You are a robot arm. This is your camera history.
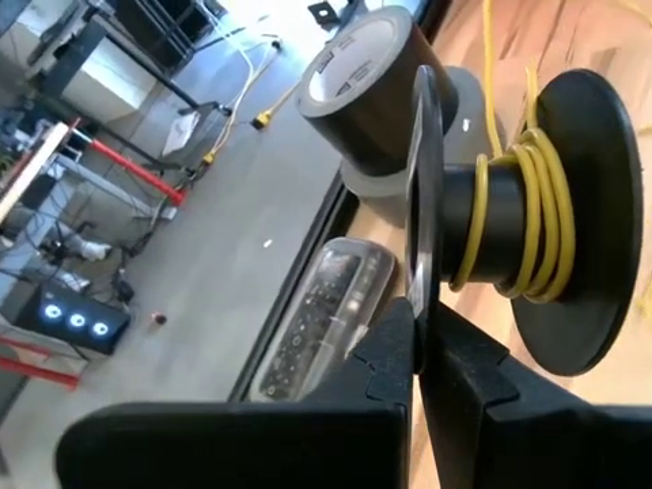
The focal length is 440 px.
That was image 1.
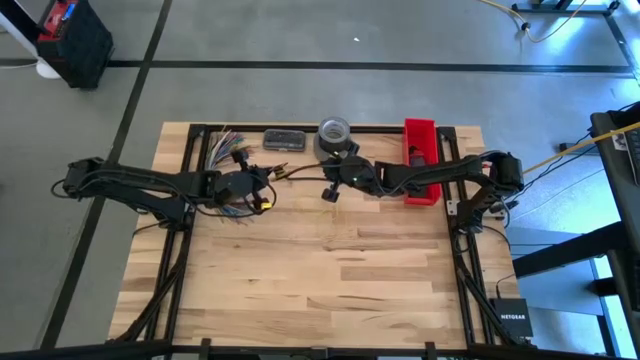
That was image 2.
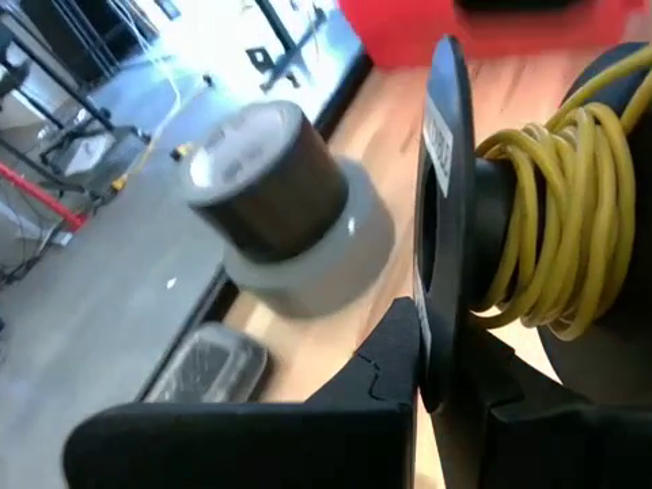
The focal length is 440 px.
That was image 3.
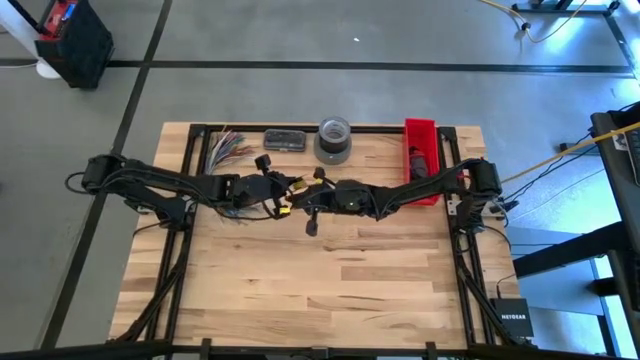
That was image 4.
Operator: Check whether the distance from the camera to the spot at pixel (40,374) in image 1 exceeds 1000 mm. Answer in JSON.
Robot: {"estimate": true}
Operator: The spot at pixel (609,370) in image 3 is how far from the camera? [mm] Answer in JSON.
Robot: {"estimate_mm": 93}
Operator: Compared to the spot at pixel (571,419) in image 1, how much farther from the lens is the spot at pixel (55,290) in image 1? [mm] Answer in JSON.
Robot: {"estimate_mm": 2352}
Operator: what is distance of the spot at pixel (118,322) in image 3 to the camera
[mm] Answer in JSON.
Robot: {"estimate_mm": 1978}
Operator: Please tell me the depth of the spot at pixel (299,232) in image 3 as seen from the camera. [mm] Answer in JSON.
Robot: {"estimate_mm": 315}
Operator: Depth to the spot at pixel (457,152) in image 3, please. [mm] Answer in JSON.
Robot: {"estimate_mm": 72}
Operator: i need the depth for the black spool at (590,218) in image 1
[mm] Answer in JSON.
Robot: {"estimate_mm": 90}
